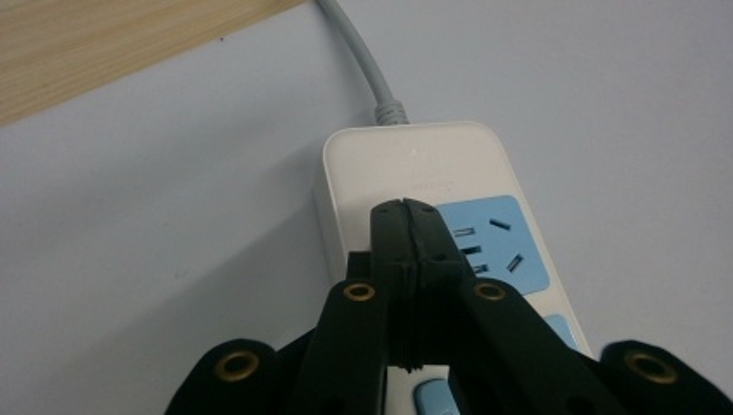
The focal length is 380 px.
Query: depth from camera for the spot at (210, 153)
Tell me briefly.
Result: The spot at (210, 153) sits about 14.4 centimeters away.
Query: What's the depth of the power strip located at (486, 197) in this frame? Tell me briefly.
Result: Roughly 12.9 centimeters from the viewpoint.
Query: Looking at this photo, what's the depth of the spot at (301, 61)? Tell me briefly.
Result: Close to 17.3 centimeters.
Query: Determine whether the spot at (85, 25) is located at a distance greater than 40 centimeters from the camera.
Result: no
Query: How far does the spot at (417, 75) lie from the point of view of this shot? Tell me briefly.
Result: I'd say 18.7 centimeters.
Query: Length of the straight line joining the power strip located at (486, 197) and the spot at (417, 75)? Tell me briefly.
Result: It comes to 8.7 centimeters.
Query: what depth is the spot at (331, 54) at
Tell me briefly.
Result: The camera is 17.8 centimeters from the spot at (331, 54).
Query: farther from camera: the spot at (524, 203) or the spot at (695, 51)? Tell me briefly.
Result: The spot at (695, 51) is further away.
